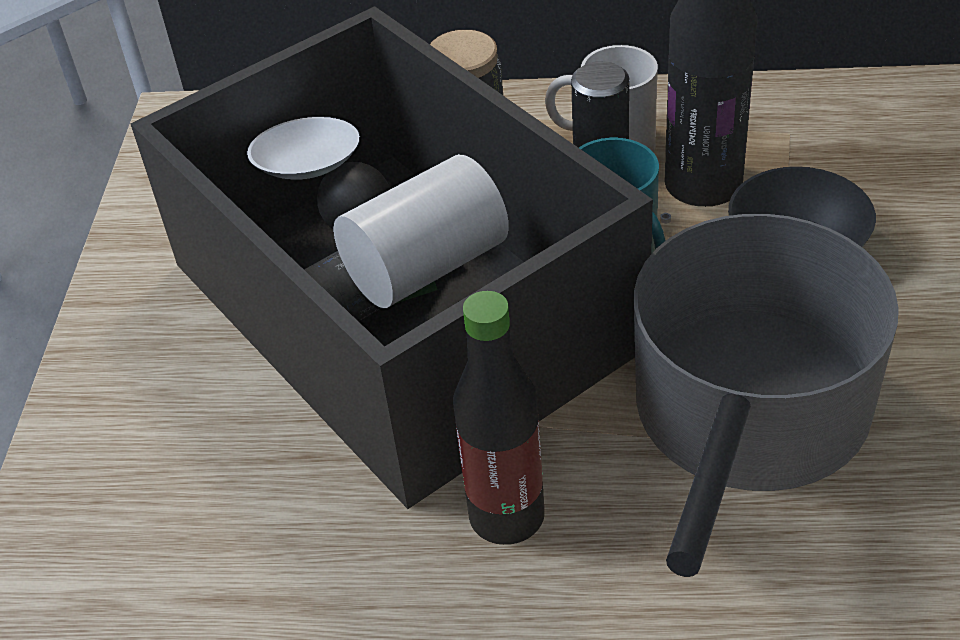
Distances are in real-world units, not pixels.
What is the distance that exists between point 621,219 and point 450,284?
0.815ft

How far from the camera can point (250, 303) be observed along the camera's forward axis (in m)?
1.116

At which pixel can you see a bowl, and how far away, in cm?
(303, 147), 121.0 cm

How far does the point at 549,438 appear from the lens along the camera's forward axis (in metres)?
1.083

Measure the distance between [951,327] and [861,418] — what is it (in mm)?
185

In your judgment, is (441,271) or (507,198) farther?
(507,198)

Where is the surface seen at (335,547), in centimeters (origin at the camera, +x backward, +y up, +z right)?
(-102.3, -17.7, -11.2)

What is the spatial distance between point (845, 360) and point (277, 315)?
1.563 feet

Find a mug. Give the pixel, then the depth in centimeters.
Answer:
(421, 230), 99.7 centimeters

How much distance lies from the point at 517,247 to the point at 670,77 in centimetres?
20.8

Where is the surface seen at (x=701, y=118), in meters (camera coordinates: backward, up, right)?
(-1.191, 0.182, 0.201)

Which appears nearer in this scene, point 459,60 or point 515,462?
point 515,462

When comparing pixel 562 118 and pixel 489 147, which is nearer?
pixel 489 147

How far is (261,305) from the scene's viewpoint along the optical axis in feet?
3.580

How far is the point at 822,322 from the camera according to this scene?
1126 mm

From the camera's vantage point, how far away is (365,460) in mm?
1071

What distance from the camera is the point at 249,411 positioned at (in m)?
1.128

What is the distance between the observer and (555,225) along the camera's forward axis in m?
1.141

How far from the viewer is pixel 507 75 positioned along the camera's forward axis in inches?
63.78
